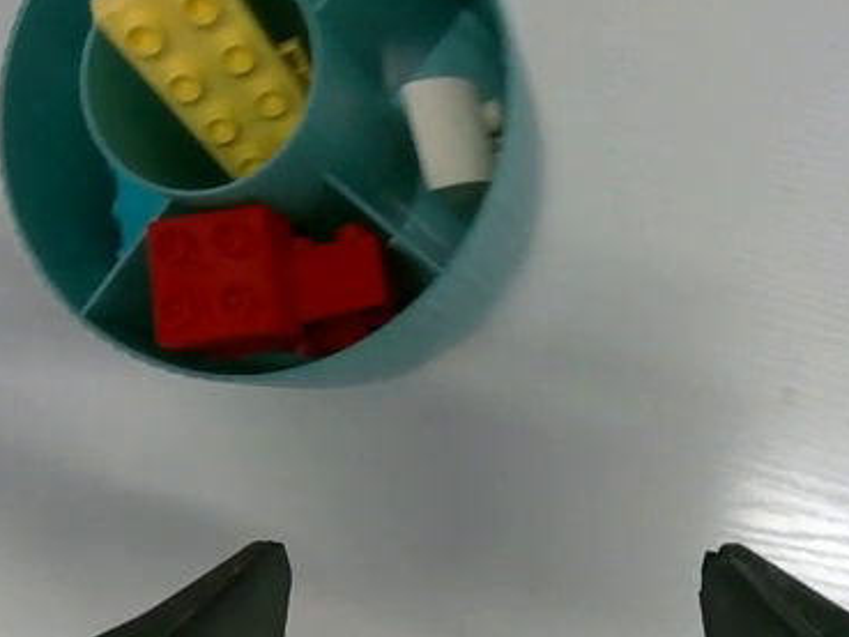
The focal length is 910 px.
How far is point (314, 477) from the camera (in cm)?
33.4
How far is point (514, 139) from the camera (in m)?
0.233
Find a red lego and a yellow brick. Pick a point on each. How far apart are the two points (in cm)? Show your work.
Red lego: at (219, 265), depth ≈ 22.7 cm
Yellow brick: at (178, 19), depth ≈ 21.9 cm
Gap across the image ≈ 5.9 cm
Depth gap = 22.7 - 21.9 = 0.8 cm
Total distance = √(gap across the image² + depth gap²) = √(5.9² + 0.8²) = 6.0 cm
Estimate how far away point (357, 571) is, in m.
0.331
